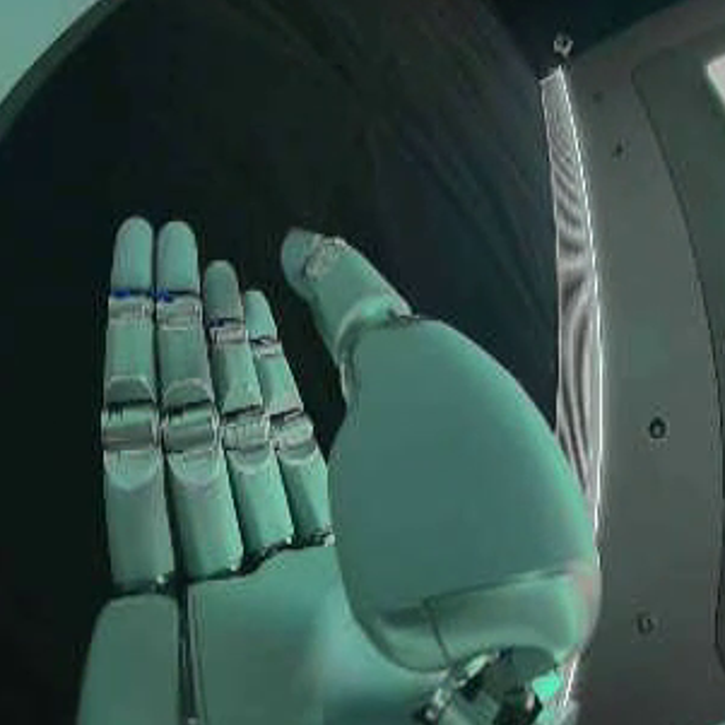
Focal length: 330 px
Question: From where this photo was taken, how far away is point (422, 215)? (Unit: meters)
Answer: About 0.898 meters

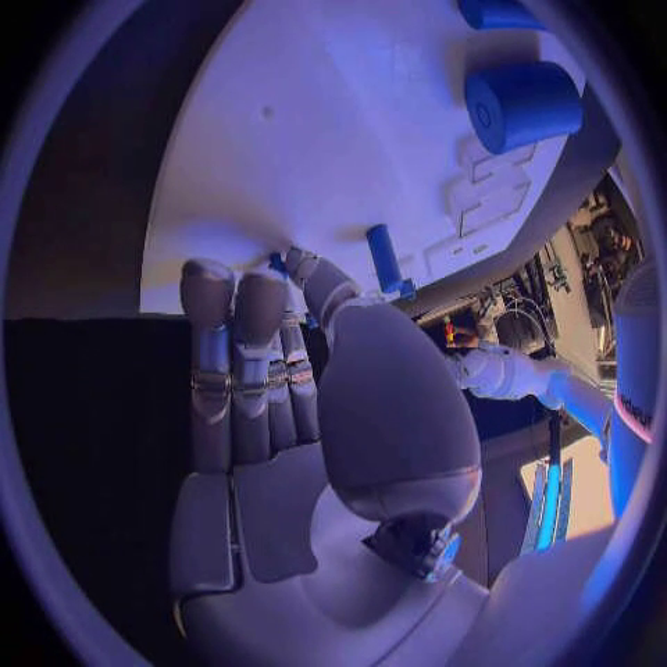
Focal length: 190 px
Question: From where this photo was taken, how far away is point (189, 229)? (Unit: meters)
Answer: About 0.081 meters

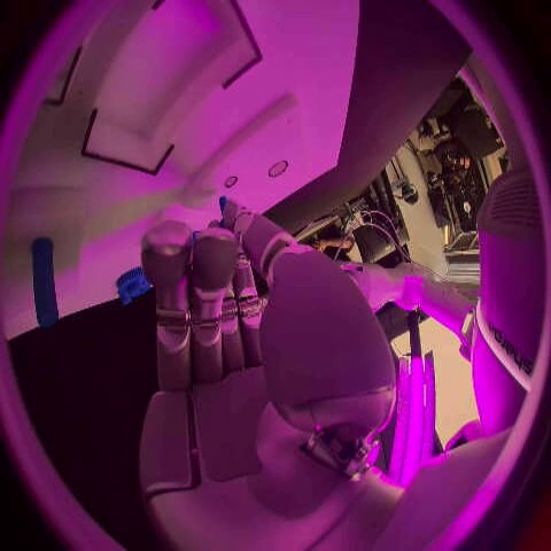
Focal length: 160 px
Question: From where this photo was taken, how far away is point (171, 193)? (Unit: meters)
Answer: About 0.102 meters

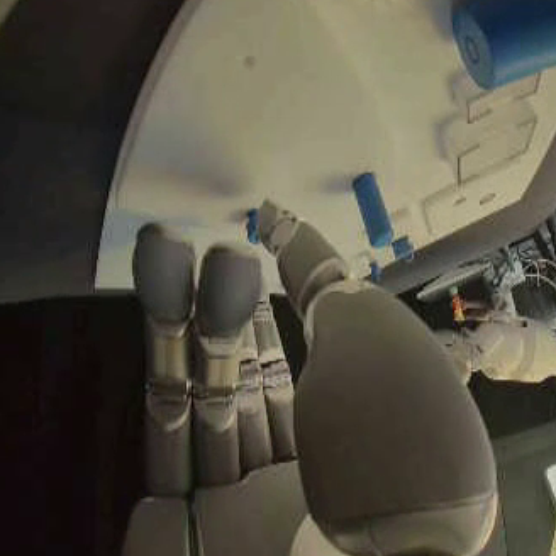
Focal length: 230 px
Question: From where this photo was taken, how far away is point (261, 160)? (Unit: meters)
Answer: About 0.120 meters

